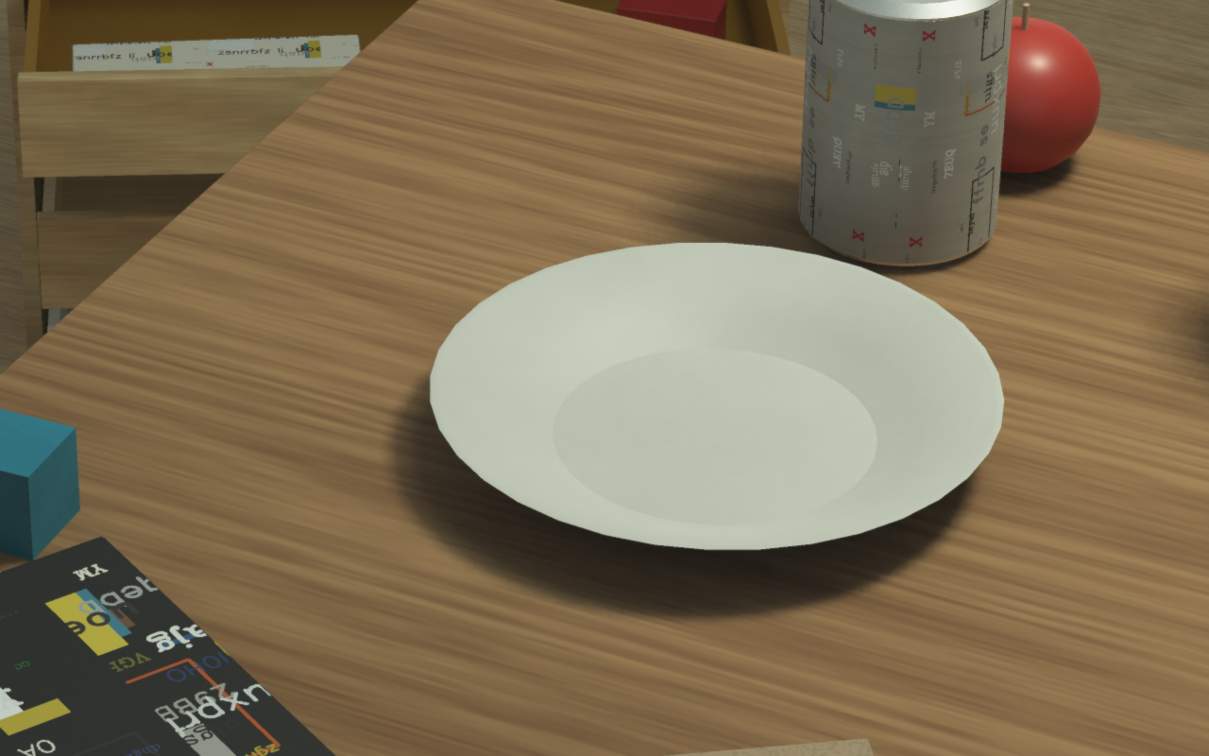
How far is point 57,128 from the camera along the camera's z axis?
113.72 inches

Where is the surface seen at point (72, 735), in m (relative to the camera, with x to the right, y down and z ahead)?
(-0.164, 0.110, 1.371)

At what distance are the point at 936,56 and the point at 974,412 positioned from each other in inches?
5.65

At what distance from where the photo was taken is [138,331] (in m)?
1.60

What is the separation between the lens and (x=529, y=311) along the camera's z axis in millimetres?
1580

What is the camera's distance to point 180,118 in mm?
2892

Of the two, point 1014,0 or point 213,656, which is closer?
point 213,656

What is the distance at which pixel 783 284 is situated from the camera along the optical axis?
160.1cm

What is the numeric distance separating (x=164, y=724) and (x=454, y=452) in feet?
0.65

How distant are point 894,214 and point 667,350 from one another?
106 mm

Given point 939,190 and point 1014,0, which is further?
point 1014,0

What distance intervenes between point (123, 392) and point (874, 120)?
0.942ft

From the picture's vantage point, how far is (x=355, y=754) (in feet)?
4.55

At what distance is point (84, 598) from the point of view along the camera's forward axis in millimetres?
1433

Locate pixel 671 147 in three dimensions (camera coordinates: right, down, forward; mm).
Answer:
(26, -89, 1719)

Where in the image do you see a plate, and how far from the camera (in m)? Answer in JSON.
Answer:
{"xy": [716, 396], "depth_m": 1.560}

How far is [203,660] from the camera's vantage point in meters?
1.41

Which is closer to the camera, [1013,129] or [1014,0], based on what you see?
[1013,129]
